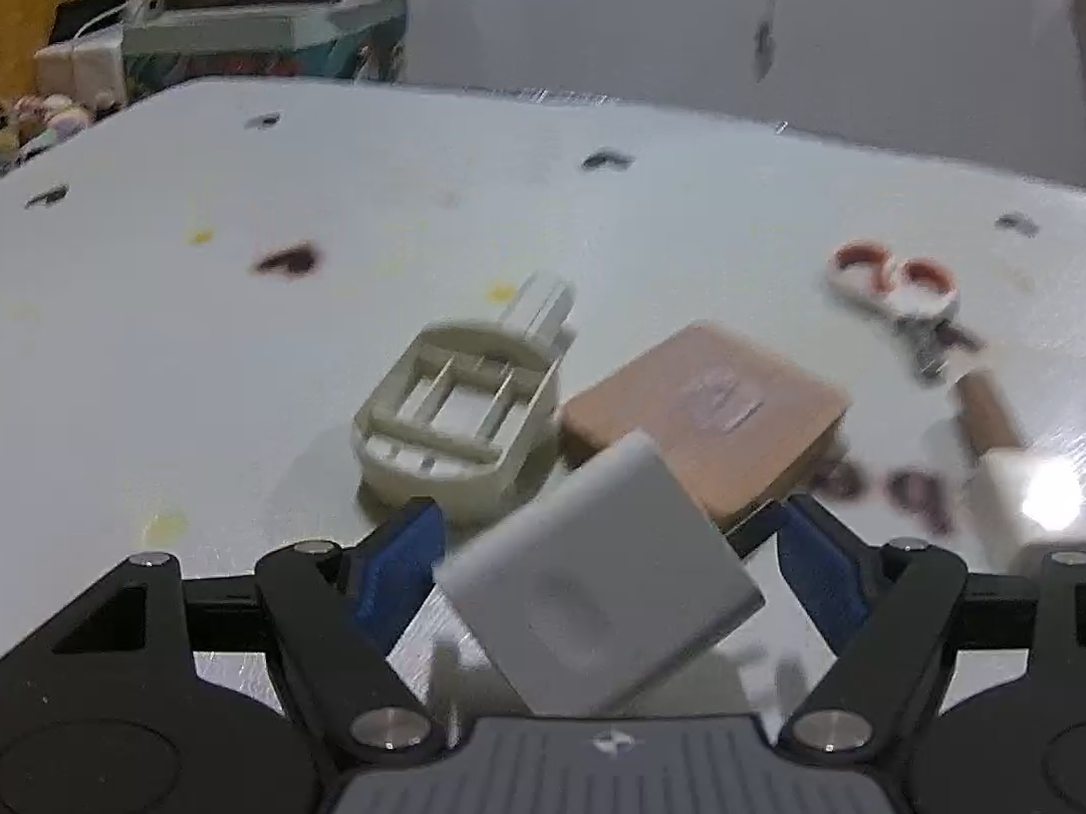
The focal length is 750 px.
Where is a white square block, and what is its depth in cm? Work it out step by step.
Position in the image: (610, 579)
Opposite edges: (492, 662), (705, 515)
Span in pixels = √((705 − 492)² + (662 − 515)²) = 259 px
Real span ≈ 4.6 cm
Depth = focal length × real span ÷ span in pixels = 750 × 4.6 ÷ 259 = 13.3 cm
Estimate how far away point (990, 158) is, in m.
1.01
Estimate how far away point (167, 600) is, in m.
0.08
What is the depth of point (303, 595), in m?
0.09
